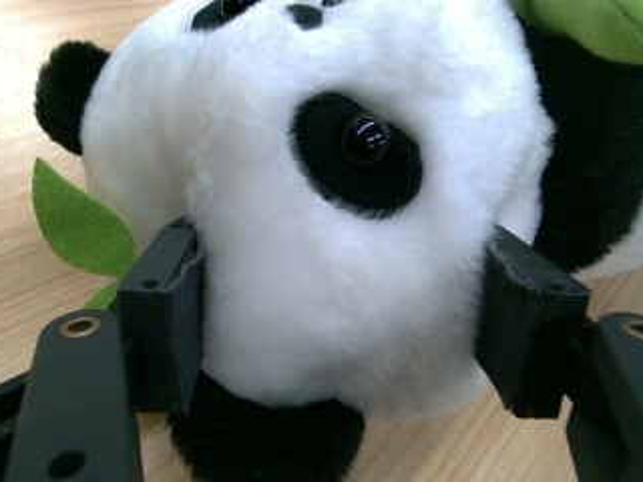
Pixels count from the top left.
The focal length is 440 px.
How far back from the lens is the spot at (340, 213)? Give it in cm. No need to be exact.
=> 7
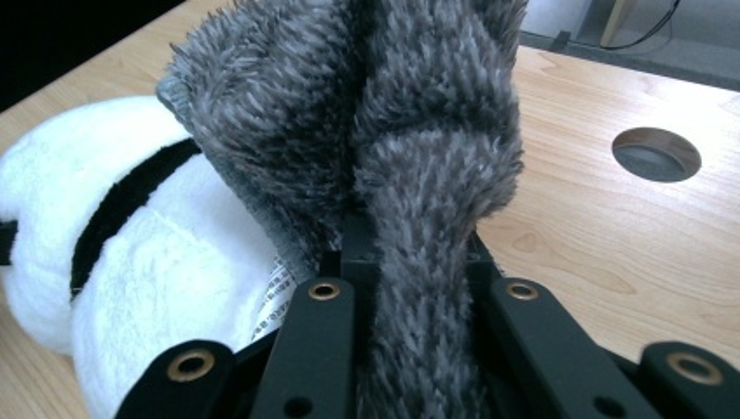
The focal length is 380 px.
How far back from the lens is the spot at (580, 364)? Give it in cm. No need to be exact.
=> 5
